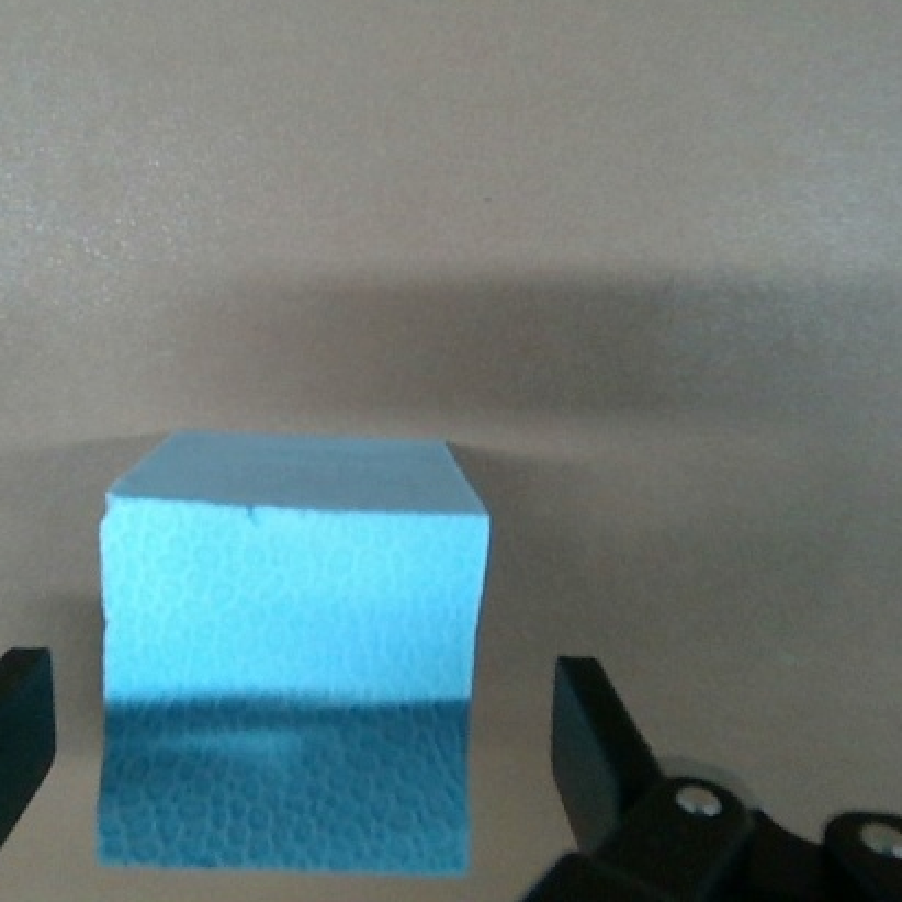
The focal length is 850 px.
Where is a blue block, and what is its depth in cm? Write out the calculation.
Position in the image: (295, 648)
Edges: (105, 648), (475, 659)
Apparent size = sqrt((475 - 105)^2 + (659 - 648)^2) = 370 px
Real size: about 5.7 cm
Distance = focal length * real size / apparent size = 850 * 5.7 / 370 = 13.1 cm
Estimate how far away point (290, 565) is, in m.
0.131
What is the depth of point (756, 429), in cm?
18.6
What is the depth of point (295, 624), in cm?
13.2
